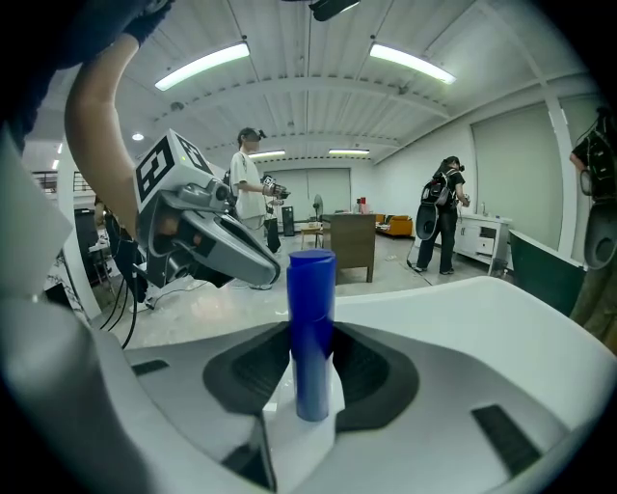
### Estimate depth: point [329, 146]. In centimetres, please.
403.2 cm.

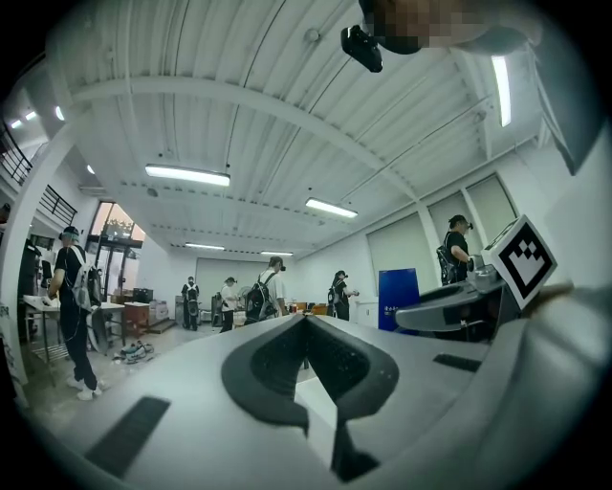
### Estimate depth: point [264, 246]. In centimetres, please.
498.0 cm.

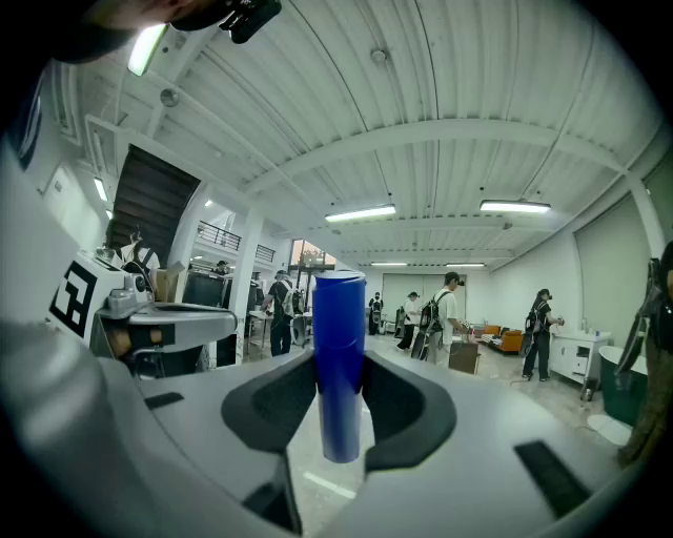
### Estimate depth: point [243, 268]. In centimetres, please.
245.8 cm.

